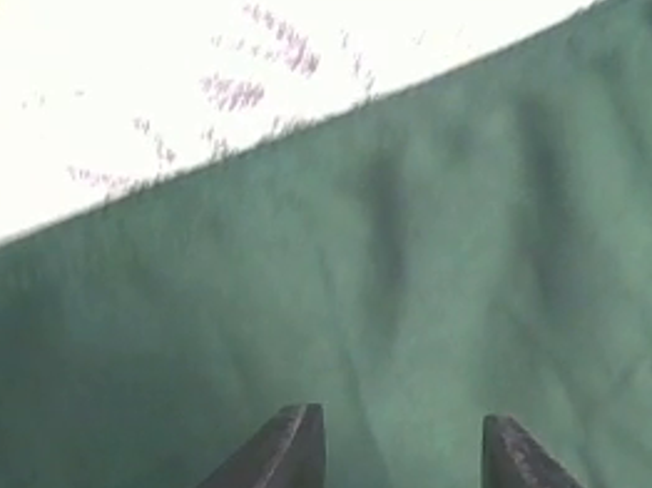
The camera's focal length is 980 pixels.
**Camera-wise, the spot at pixel (479, 85) or the spot at pixel (90, 262), which is closer?**
The spot at pixel (90, 262)

**Camera-to-spot at pixel (210, 63) range? Roughly is fine.**
0.21 m

**what is distance between the spot at pixel (267, 53) and the spot at pixel (138, 295)
Roughly is fine.**
0.06 m

**Along the viewing direction, how far away is the spot at pixel (267, 53)? Roughly is fine.**
0.21 m

**Please verify whether the lens is less than 0.08 m from the spot at pixel (138, 295). Write 1 for yes and 0 for no.**
0

**please estimate depth for the spot at pixel (108, 168)
Roughly is fine.**
0.20 m

**Measure the spot at pixel (90, 262) to the spot at pixel (210, 63), straight line. Roughly is fine.**
0.05 m

